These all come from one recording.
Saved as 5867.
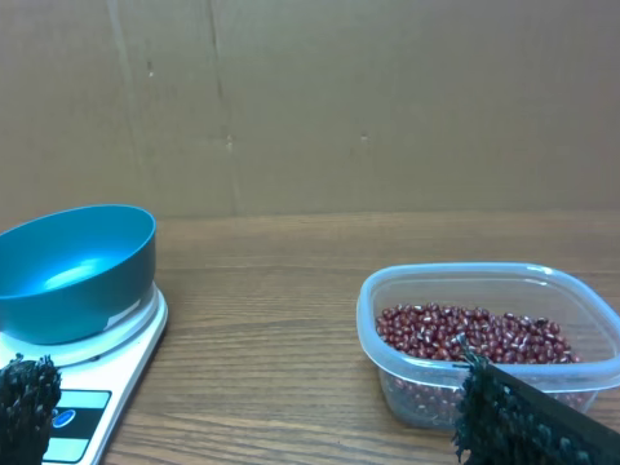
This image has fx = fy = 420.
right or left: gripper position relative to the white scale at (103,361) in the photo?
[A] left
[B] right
B
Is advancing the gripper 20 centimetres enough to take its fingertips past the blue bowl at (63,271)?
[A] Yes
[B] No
B
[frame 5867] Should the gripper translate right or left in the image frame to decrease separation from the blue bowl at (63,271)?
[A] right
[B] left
B
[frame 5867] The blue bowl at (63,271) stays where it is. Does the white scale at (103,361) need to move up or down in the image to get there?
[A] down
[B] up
B
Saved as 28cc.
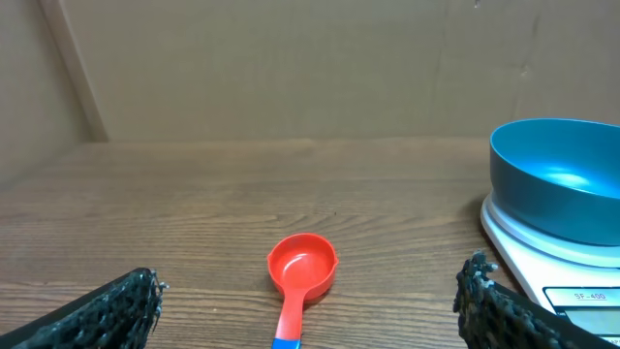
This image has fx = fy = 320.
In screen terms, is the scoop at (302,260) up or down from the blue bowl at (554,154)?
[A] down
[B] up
A
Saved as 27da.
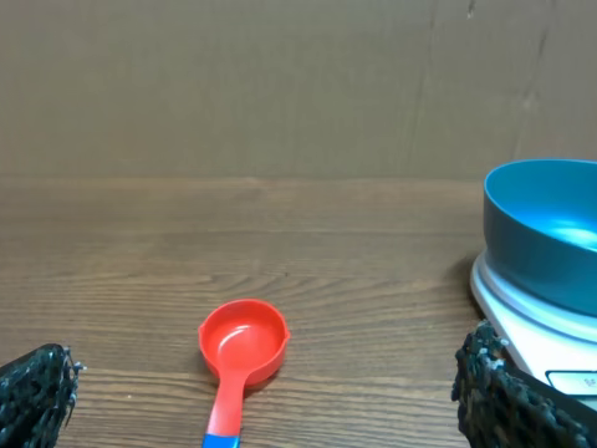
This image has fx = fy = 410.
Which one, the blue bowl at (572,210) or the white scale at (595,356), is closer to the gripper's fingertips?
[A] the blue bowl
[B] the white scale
B
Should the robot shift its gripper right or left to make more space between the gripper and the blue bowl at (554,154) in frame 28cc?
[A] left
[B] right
A
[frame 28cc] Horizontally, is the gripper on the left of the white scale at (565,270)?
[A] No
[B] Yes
B
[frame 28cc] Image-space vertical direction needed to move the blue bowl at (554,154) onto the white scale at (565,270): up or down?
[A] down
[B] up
A
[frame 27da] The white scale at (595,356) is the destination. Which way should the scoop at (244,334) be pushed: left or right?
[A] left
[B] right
B
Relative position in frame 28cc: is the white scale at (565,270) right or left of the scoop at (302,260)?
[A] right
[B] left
A
